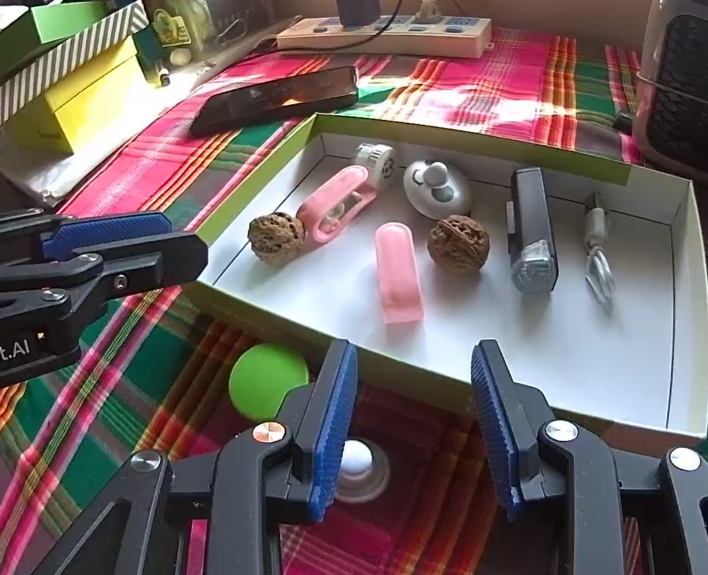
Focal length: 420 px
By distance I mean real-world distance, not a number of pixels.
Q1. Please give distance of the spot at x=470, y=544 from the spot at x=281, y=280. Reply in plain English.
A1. Straight line: 6.2 inches.

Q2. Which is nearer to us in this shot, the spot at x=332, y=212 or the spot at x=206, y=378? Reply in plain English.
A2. Looks like the spot at x=206, y=378.

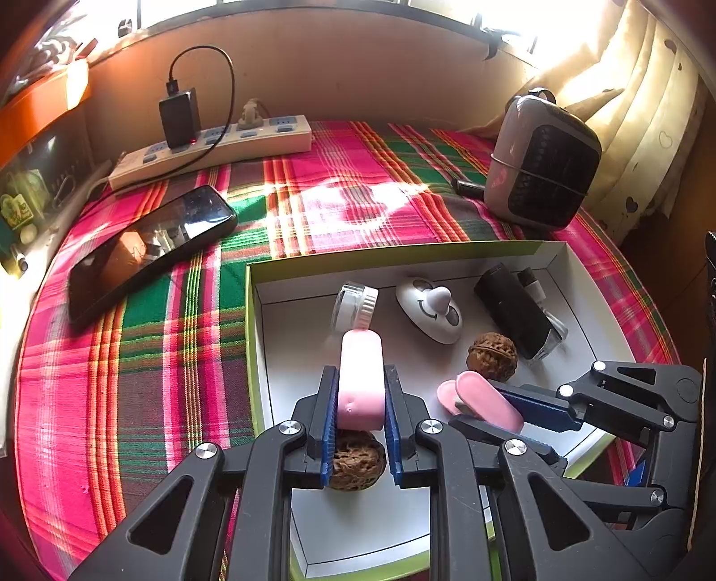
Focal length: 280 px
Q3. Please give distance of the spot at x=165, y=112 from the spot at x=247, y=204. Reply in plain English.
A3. Straight line: 6.7 inches.

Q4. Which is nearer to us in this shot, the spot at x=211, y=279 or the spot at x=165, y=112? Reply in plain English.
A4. Looks like the spot at x=211, y=279.

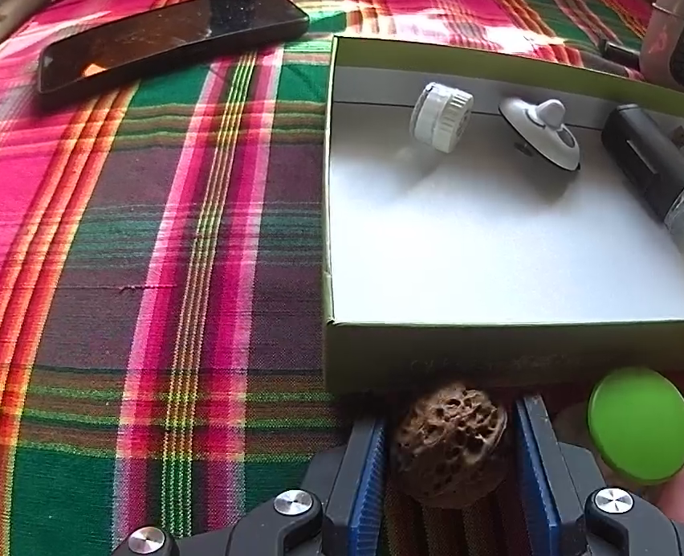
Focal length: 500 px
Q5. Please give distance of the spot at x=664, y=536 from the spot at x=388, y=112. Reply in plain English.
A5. Straight line: 7.9 inches.

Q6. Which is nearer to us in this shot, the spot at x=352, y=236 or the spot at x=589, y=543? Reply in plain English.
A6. Looks like the spot at x=589, y=543.

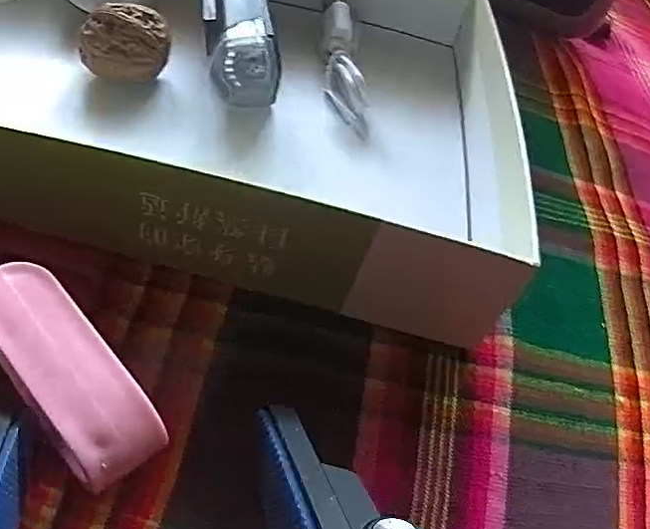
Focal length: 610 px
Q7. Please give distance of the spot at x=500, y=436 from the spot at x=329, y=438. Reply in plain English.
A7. Straight line: 1.7 inches.

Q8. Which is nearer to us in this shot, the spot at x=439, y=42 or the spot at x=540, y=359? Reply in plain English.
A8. Looks like the spot at x=540, y=359.

